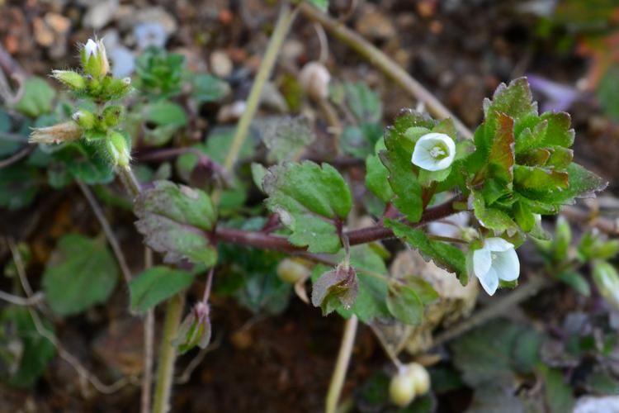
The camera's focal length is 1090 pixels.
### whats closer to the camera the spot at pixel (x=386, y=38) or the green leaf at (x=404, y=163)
The green leaf at (x=404, y=163)

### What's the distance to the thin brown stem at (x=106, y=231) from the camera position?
16.3 cm

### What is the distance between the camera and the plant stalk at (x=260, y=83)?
16.1 cm

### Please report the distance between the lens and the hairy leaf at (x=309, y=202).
13.2 cm

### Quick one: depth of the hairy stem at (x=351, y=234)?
13.3 cm

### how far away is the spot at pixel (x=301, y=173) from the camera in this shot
13.1 cm

